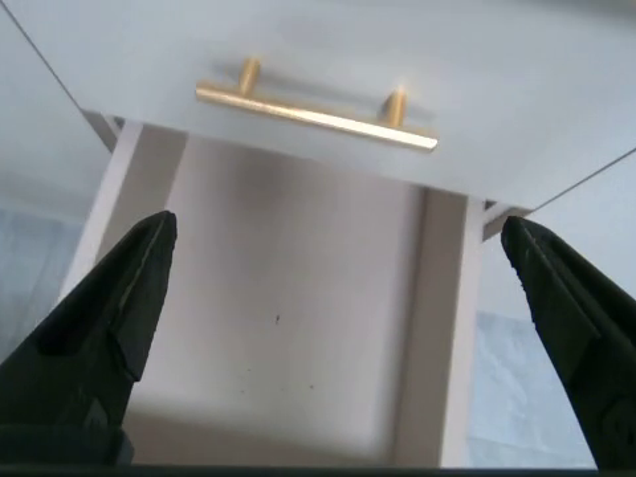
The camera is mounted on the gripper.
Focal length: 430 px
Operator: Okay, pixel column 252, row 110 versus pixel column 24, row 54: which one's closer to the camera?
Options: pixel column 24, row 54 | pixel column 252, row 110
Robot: pixel column 252, row 110
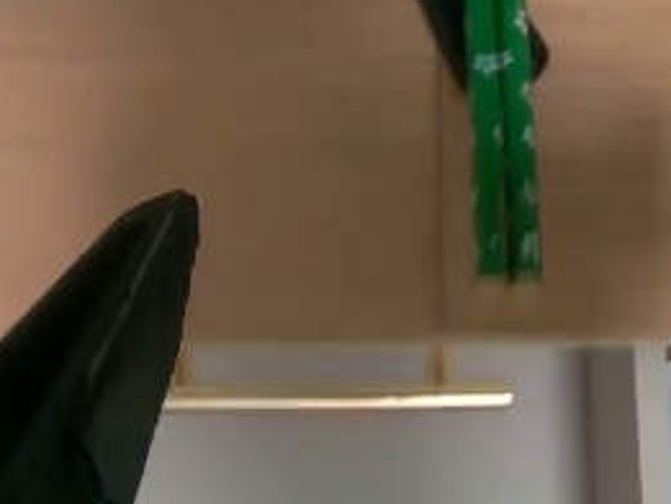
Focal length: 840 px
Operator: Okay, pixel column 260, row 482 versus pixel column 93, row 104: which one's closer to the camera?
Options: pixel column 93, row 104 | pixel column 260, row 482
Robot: pixel column 93, row 104
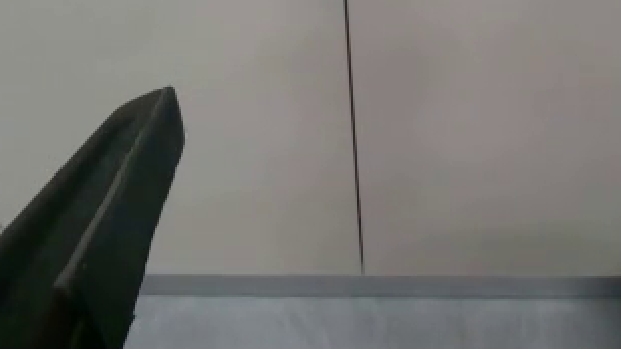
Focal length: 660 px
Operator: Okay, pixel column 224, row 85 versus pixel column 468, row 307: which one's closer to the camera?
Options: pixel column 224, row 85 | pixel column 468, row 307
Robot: pixel column 224, row 85
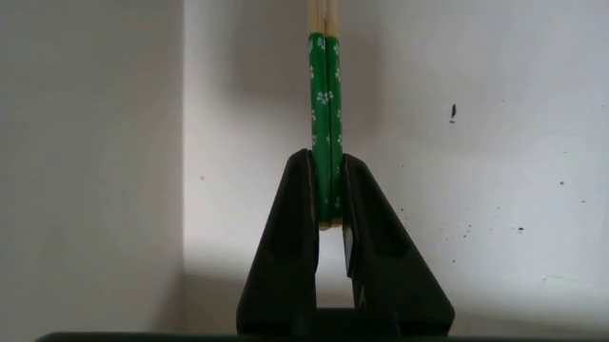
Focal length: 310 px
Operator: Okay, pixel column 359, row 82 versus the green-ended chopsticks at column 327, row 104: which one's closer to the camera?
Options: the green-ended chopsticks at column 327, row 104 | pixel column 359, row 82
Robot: the green-ended chopsticks at column 327, row 104
